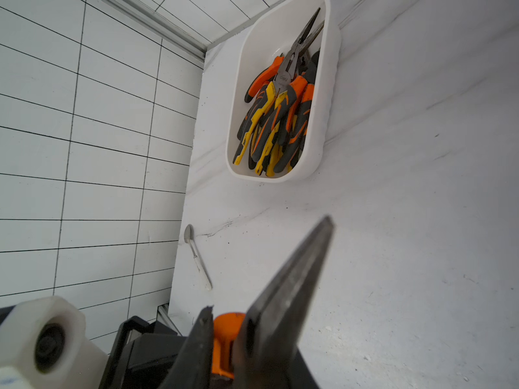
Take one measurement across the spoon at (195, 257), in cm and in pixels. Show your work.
Real size ≈ 15.8 cm
Endpoints: (186, 226), (206, 289)
Apparent size = √((206 - 186)² + (289 - 226)²) = 66 px
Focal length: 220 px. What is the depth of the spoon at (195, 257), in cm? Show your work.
Distance = focal length × real size / apparent size = 220 × 15.8 / 66 = 52.7 cm
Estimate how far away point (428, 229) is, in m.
0.229
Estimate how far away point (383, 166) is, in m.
0.264
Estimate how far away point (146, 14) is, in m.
0.531
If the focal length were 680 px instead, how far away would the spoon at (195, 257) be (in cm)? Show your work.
Distance = focal length × real size / apparent size = 680 × 15.8 / 66 = 162.8 cm
